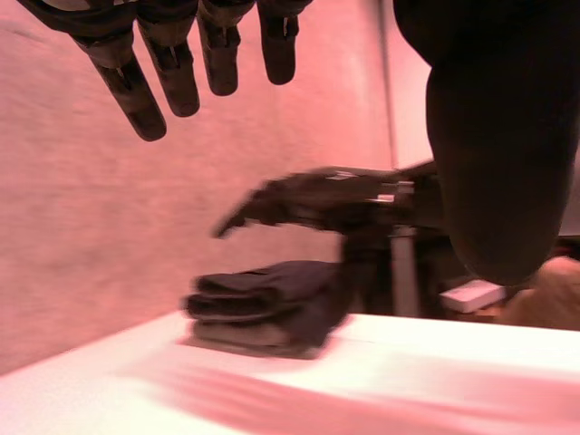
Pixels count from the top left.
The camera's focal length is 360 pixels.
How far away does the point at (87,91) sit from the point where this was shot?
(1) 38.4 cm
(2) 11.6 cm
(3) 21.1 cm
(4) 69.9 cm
4

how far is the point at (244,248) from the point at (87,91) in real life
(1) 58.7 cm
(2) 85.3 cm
1

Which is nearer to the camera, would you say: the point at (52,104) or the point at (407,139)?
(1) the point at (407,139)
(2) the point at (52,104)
2

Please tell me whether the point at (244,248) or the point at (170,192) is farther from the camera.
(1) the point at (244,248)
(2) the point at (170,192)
1

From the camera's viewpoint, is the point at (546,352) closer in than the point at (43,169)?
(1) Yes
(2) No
1

